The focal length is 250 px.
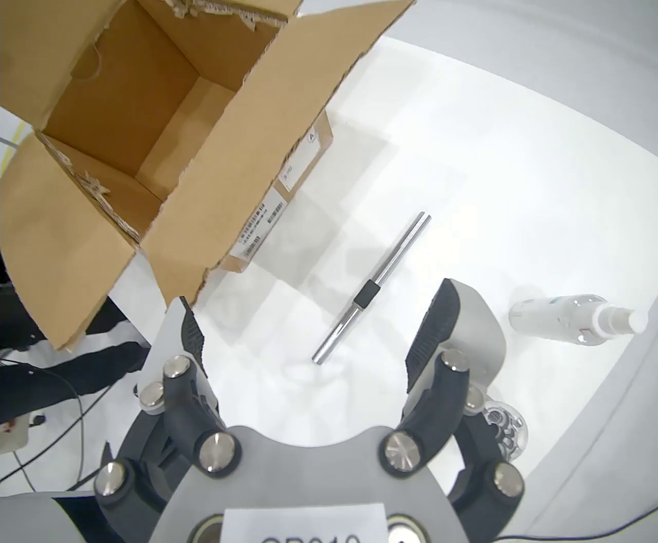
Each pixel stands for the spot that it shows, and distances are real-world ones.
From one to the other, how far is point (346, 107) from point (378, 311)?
11.32 inches

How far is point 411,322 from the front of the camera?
0.29m

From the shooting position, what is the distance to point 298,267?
1.112 ft

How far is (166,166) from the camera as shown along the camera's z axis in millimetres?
422

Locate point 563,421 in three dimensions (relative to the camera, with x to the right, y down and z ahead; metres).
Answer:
(0.257, 0.163, 0.239)

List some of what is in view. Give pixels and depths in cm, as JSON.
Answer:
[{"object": "spray bottle", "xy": [565, 318], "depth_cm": 17.6}]

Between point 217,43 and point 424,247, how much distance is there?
0.37m

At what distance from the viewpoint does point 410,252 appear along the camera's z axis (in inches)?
11.90

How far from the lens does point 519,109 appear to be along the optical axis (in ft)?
0.94

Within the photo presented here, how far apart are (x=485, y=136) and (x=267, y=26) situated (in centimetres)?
27.2

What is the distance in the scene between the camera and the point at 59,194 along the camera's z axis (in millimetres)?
246

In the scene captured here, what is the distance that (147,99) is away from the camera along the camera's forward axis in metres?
0.39

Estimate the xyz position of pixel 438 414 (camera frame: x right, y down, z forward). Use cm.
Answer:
(3.2, 4.0, 6.6)

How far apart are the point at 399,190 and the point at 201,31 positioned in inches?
12.59

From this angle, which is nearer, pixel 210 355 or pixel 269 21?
pixel 269 21

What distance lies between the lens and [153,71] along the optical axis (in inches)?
14.49

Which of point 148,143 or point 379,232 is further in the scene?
point 148,143

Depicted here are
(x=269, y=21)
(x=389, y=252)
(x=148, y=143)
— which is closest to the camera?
(x=269, y=21)
